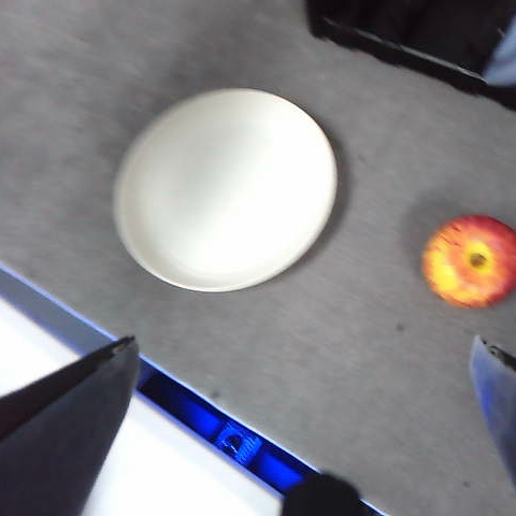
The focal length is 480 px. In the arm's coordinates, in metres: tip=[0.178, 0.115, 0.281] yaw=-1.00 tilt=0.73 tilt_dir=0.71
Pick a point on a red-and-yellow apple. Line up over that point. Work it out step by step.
Red-and-yellow apple: at (474, 261)
Where the gripper would land: (352, 405)
Offset right in the image: about 0.092 m
Offset up in the image: about 0.097 m
Image right, in the arm's axes = (cos(yaw), sin(yaw)) = (cos(-1.00), sin(-1.00)) = (0.540, -0.841)
Image up, in the arm's axes = (-sin(yaw), cos(yaw)) = (0.841, 0.540)
Move = offset right * image right + offset up * image up = 0.092 * (0.540, -0.841) + 0.097 * (0.841, 0.540) = (0.131, -0.025) m
New position = tip + move = (0.178, 0.115) + (0.131, -0.025) = (0.309, 0.090) m
Distance to move = sqrt(0.131^2 + (-0.025)^2) = 0.133 m
Lined up before moving (within 0.02 m)? 0.133 >= 0.02, so no
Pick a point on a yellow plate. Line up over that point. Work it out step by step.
Yellow plate: at (227, 188)
Where the gripper would land: (352, 405)
Offset right in the image: about -0.116 m
Offset up in the image: about 0.197 m
Image right, in the arm's axes = (cos(yaw), sin(yaw)) = (cos(-1.00), sin(-1.00)) = (0.540, -0.841)
Image up, in the arm's axes = (-sin(yaw), cos(yaw)) = (0.841, 0.540)
Move = offset right * image right + offset up * image up = -0.116 * (0.540, -0.841) + 0.197 * (0.841, 0.540) = (0.103, 0.204) m
New position = tip + move = (0.178, 0.115) + (0.103, 0.204) = (0.281, 0.319) m
Distance to move = sqrt(0.103^2 + 0.204^2) = 0.229 m
Lined up before moving (within 0.02 m)? 0.229 >= 0.02, so no
